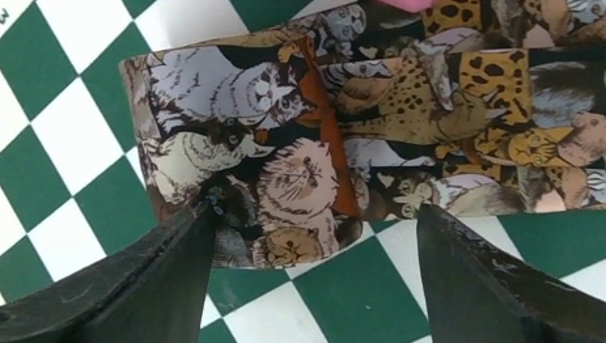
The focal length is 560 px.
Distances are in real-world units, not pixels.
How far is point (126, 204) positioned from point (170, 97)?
10.2 centimetres

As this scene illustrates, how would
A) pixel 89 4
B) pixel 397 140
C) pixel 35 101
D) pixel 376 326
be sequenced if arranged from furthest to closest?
pixel 35 101, pixel 89 4, pixel 376 326, pixel 397 140

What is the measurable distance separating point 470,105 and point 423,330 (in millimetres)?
77

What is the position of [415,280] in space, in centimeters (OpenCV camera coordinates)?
(3.7, 3.5, 18.3)

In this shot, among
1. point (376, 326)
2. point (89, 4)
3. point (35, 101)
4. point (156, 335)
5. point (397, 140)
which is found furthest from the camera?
point (35, 101)

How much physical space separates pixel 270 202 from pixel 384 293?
6.7 cm

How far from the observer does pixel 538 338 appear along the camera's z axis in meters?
0.067

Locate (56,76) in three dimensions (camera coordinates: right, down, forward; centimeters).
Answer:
(-10.0, -3.9, 23.1)

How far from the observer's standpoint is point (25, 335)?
0.205 feet

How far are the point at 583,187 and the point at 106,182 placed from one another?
175 mm

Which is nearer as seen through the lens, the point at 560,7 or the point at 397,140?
the point at 560,7

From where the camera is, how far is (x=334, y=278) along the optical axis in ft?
0.640

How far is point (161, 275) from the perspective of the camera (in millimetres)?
101

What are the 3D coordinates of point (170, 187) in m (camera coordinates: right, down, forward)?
(-0.034, 0.004, 0.146)

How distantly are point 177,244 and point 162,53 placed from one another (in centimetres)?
5.2

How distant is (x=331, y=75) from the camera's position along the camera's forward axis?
17.3 centimetres

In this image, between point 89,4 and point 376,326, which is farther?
point 89,4

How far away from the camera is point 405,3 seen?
144mm

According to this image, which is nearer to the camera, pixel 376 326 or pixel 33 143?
pixel 376 326

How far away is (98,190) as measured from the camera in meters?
0.234

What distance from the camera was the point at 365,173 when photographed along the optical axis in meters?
0.174

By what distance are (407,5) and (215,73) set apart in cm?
5.3

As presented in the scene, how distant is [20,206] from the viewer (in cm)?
25.7
